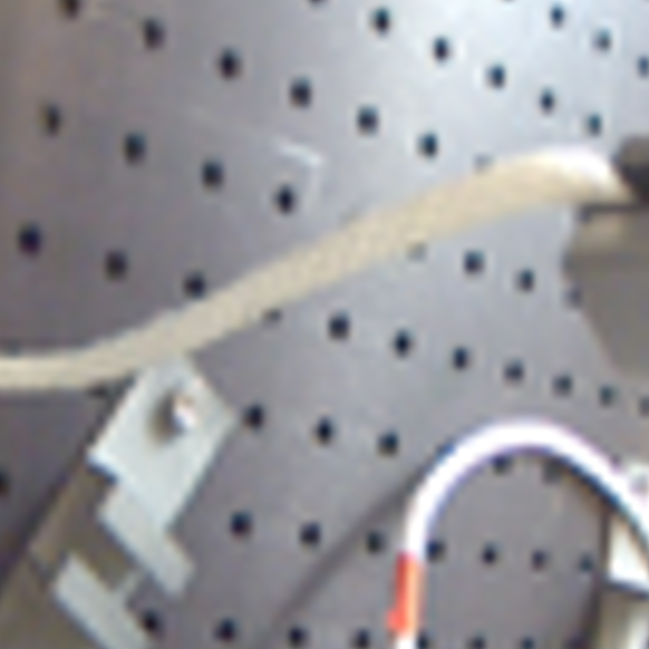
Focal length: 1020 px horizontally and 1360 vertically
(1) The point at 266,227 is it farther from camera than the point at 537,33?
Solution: no
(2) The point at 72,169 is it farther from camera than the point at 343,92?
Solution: no
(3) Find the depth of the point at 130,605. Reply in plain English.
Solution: The point at 130,605 appears at a camera distance of 284 millimetres.
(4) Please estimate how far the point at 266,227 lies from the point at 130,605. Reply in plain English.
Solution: Taking depth into account, the point at 266,227 and the point at 130,605 are 91 millimetres apart.
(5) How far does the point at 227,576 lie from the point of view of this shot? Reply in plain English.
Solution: The point at 227,576 lies at roughly 298 millimetres from the camera.
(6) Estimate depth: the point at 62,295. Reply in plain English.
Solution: The distance between the lens and the point at 62,295 is 268 millimetres.
